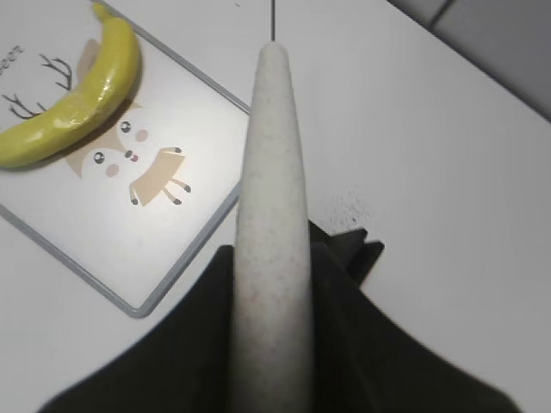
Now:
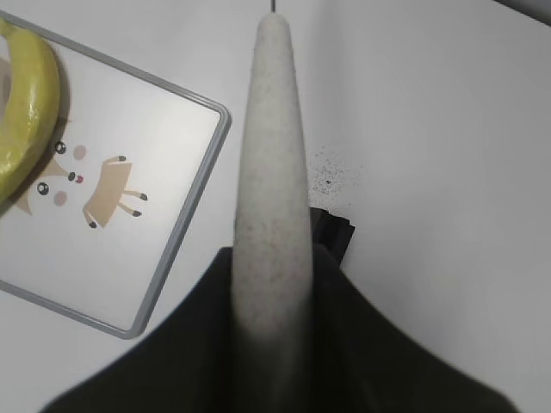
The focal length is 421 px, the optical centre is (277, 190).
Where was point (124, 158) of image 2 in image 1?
[179, 150]
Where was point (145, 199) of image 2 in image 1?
[189, 191]
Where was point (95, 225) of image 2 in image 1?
[136, 202]
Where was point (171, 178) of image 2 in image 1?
[216, 178]
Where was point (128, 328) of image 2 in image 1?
[138, 306]
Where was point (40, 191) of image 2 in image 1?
[96, 159]
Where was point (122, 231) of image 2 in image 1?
[159, 214]
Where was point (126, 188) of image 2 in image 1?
[175, 176]
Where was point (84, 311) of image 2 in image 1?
[102, 280]
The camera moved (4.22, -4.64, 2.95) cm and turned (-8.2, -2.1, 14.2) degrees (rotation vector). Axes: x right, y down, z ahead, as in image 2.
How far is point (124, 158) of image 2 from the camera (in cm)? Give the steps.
In image 1: (179, 150)
Lens distortion: small
With the camera's turn undone = (179, 150) rotated by (8.2, 2.1, -14.2) degrees = (179, 113)
Disparity in x = 179 − 124 = 55 px
Pixels from centre = 179 − 277 = -98 px
Depth = (focal length × move right − pixels from centre × move ahead) ÷ disparity = (421 × 4.22 − (-98) × 2.95) ÷ 55 = (1776.62 − (-289.1)) ÷ 55 = 2065.72 ÷ 55 = 37.6 cm
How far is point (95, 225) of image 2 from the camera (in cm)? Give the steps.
In image 1: (136, 202)
Lens distortion: small
With the camera's turn undone = (136, 202) rotated by (8.2, 2.1, -14.2) degrees = (153, 174)
Disparity in x = 153 − 95 = 58 px
Pixels from centre = 153 − 277 = -124 px
Depth = (focal length × move right − pixels from centre × move ahead) ÷ disparity = (421 × 4.22 − (-124) × 2.95) ÷ 58 = (1776.62 − (-365.8)) ÷ 58 = 2142.42 ÷ 58 = 36.9 cm
